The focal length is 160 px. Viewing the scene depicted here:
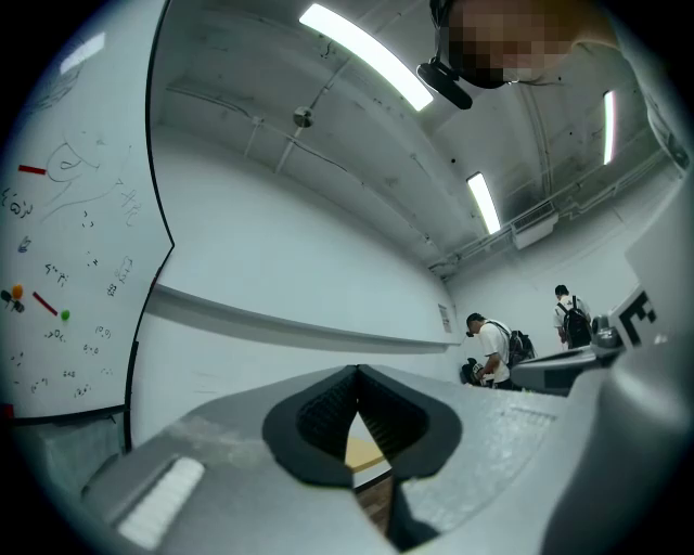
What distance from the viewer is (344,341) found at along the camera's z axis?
1443 mm

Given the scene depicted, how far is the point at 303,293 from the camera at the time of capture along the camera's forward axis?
1.208 metres

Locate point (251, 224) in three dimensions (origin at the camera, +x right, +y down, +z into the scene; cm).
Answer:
(-79.4, -44.2, 114.3)

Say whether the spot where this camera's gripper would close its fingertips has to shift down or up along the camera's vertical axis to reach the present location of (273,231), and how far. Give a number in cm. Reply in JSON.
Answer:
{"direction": "up", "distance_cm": 46.5}

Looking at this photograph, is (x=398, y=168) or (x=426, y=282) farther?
(x=426, y=282)

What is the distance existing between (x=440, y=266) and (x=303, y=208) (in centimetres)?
294.6

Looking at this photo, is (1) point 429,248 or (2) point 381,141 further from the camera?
(1) point 429,248

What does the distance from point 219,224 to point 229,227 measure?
74mm

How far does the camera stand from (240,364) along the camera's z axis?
856 mm

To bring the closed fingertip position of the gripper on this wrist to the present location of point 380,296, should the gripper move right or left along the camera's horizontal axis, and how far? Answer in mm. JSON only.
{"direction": "right", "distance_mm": 317}

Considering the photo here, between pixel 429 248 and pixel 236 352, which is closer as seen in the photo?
pixel 236 352

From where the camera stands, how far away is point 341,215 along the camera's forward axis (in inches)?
79.81

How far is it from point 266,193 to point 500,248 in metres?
4.412

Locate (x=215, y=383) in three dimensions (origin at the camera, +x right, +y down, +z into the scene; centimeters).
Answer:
(-81.1, 61.6, 71.0)

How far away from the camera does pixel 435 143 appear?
157.0 cm

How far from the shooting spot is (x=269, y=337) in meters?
1.059

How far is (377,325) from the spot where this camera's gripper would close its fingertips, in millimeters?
1540

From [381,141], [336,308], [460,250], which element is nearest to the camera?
[336,308]

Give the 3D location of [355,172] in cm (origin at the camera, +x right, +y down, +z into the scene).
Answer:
(4.9, -128.6, 174.0)

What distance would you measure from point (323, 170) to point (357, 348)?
1988 millimetres

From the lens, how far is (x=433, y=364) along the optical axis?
2221 mm

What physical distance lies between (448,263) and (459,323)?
134.5cm

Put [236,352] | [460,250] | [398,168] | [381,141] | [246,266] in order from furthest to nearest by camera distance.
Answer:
1. [460,250]
2. [398,168]
3. [381,141]
4. [246,266]
5. [236,352]

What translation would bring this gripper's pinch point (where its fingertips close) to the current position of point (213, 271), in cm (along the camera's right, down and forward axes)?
(-86.7, -10.9, 73.0)

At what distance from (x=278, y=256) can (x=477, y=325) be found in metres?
2.107

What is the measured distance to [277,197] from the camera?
1445 mm

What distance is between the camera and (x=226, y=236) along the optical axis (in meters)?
0.975
